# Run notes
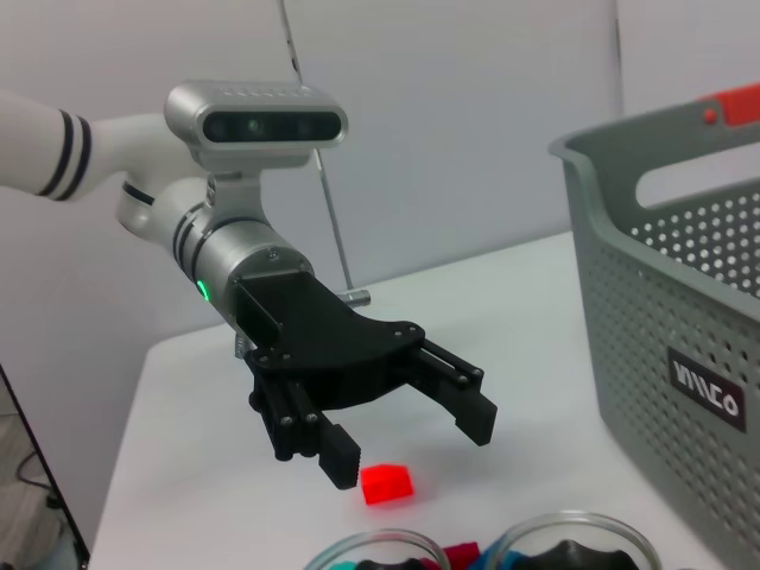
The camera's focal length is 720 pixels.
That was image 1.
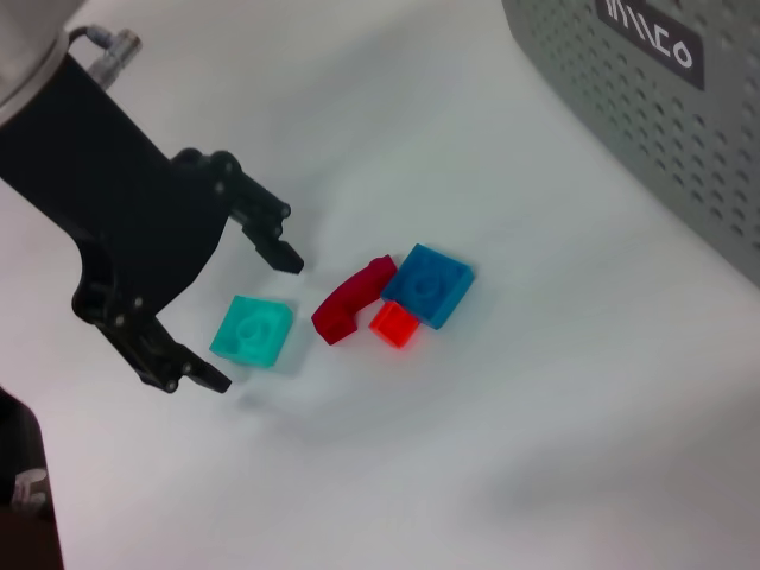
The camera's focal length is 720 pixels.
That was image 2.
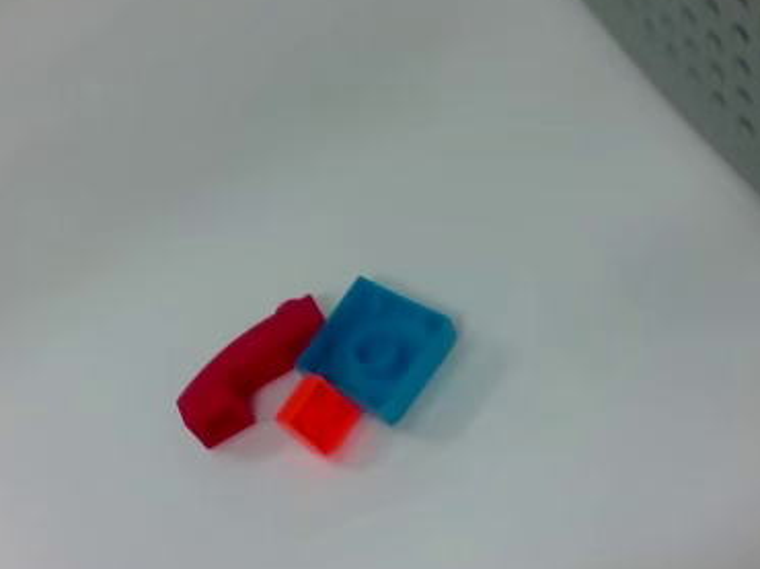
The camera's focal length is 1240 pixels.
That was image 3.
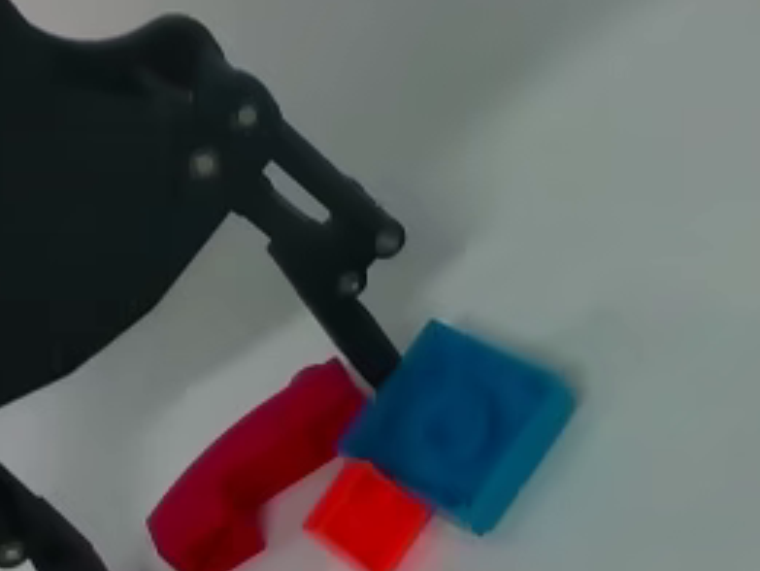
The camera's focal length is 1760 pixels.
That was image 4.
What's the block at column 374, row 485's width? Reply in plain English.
That'd be about 1.9 centimeters.
